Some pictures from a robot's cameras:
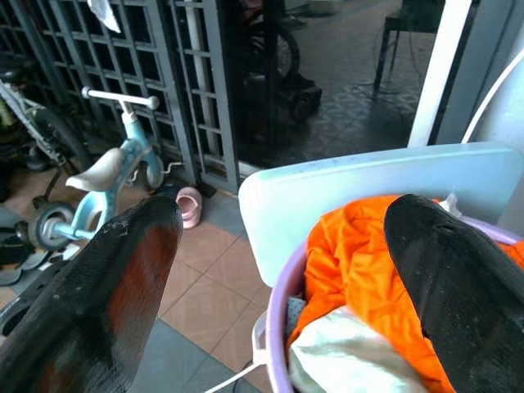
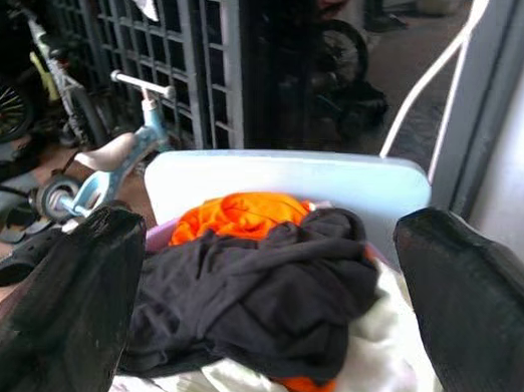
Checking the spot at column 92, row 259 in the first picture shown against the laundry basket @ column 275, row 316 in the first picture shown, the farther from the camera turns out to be the laundry basket @ column 275, row 316 in the first picture shown.
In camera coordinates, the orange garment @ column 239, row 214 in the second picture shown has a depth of 0.485 meters.
